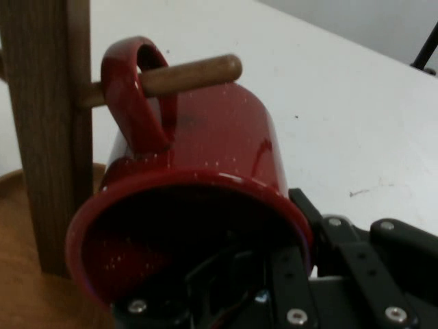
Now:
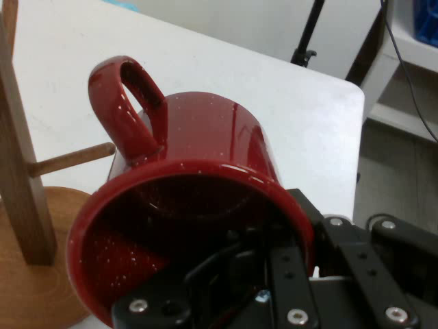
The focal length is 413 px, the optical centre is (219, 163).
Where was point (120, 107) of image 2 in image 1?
moved
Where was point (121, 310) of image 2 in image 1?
on the gripper
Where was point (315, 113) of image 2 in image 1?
out of view
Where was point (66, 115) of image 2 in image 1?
hidden
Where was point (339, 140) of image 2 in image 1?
out of view
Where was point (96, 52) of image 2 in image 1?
[179, 22]
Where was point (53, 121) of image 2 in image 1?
hidden
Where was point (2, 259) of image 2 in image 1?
[8, 258]
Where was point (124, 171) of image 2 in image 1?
moved
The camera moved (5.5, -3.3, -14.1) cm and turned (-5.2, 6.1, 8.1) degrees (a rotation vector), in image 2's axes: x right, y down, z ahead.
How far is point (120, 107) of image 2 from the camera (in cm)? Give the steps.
Same point in image 1: it moved, so can't triangulate
Depth by eye: about 13.2 cm
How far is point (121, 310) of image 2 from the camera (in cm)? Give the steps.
Same point in image 1: it moves with the camera, so can't triangulate
Depth by eye: about 10.8 cm
